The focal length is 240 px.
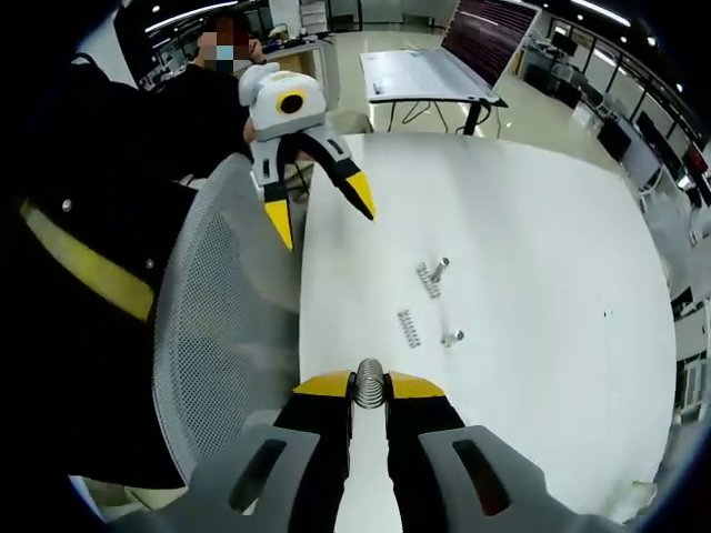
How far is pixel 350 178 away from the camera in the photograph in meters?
0.215

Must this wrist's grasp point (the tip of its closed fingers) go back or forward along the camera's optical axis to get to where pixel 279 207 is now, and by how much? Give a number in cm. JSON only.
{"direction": "forward", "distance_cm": 7.3}

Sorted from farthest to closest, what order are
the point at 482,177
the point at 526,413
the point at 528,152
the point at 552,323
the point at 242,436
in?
the point at 528,152 → the point at 482,177 → the point at 552,323 → the point at 526,413 → the point at 242,436

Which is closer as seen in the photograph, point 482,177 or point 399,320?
point 399,320

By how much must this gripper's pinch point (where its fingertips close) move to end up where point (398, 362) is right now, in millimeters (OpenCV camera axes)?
(41, 60, 172)

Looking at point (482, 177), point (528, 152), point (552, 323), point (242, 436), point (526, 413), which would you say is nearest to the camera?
point (242, 436)

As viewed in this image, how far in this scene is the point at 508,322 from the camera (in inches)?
12.09

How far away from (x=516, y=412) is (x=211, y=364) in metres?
0.416

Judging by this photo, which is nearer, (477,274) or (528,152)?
(477,274)

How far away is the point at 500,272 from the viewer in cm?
34.0

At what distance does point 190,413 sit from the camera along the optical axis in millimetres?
160

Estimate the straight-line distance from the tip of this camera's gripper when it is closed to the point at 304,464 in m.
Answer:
0.085

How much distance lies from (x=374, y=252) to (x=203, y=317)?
260 mm

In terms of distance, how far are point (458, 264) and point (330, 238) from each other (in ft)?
0.686

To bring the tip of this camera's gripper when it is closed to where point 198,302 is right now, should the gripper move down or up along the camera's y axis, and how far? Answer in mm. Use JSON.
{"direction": "up", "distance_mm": 26}

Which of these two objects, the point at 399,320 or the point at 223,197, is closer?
the point at 223,197

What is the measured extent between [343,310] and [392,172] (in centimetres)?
28.3

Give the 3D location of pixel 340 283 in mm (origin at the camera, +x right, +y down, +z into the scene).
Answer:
(-36, 18, 347)

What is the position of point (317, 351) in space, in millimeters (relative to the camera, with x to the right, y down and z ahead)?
(-66, 110, 308)

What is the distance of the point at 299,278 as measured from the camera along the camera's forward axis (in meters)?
0.381

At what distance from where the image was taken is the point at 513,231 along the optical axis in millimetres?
370

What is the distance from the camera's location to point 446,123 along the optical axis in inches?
65.51

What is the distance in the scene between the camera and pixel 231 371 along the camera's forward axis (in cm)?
23.7

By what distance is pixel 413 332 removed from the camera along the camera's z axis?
12.29 inches

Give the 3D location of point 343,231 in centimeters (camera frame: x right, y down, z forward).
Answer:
(-3.4, -6.6, 38.3)

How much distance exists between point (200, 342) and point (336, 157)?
25.2 centimetres

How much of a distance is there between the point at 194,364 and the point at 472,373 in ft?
1.151
